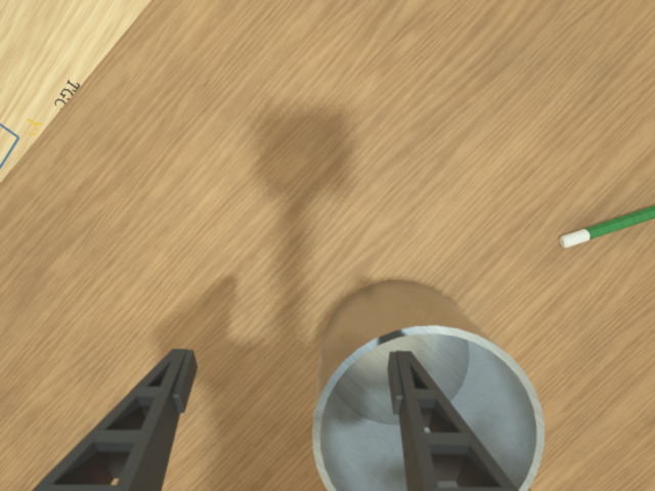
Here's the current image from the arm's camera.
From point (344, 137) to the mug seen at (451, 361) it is 5.7 inches.
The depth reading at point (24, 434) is 10.8 inches.
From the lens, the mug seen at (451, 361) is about 10.2 inches away.
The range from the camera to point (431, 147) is 9.8 inches.
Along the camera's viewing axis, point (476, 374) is 9.6 inches out.
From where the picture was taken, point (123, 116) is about 9.9 inches away.
